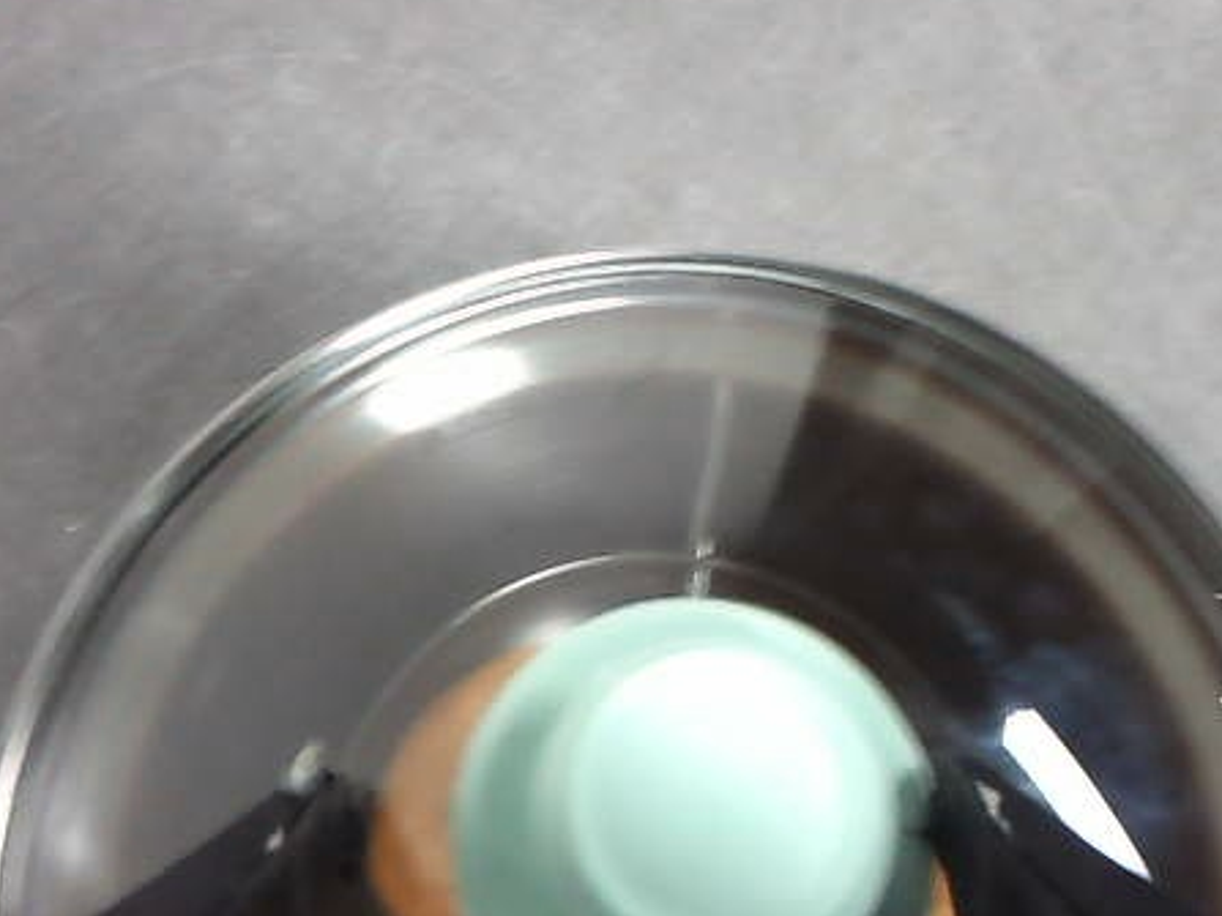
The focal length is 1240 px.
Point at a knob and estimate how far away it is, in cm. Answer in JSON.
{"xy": [693, 807], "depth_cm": 10.7}
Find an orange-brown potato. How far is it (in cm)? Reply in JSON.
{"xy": [419, 794], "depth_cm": 16.7}
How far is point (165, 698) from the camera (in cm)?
16.2
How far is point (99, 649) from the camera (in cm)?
15.3
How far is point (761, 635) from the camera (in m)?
0.12
